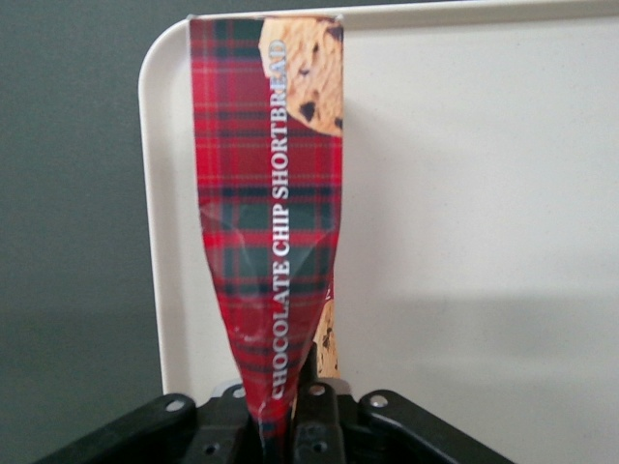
Operator: Give the depth of point (269, 209) relative to the camera.
Robot: 81 millimeters.
Operator: what depth is the tray at (485, 192) at
Robot: 192 millimeters.
Operator: Depth to point (119, 103), please.
Robot: 192 millimeters.
Operator: At what distance from the camera does the box at (271, 192) appear?
Robot: 80 millimeters.
Operator: quick check: point (574, 449) or point (223, 78) closer to cam?
Robot: Point (223, 78).
Operator: Guess how far point (364, 89) is from the lens.
Robot: 187 millimeters.
